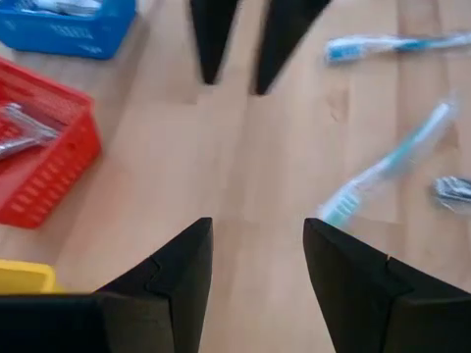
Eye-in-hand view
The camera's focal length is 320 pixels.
Operator: Hey, the gripper's getting a bit close to the toothbrush at column 347, row 49 — which way should it scoot sideways to back off?
Robot: left
Operator: The spot occupied by the toothbrush at column 347, row 49 is where the red basket at column 9, row 194 needs to end up; what move in the camera's left/right, up/down and forward/back directions gets it there? (in millimetres) Count right and down and forward as positive.
Robot: (258, -137, 105)
